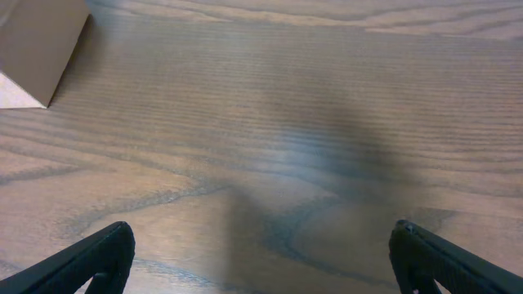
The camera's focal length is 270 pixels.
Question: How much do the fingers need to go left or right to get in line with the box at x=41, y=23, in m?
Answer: 0.187 meters left

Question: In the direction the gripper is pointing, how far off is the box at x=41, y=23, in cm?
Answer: 17.4 centimeters

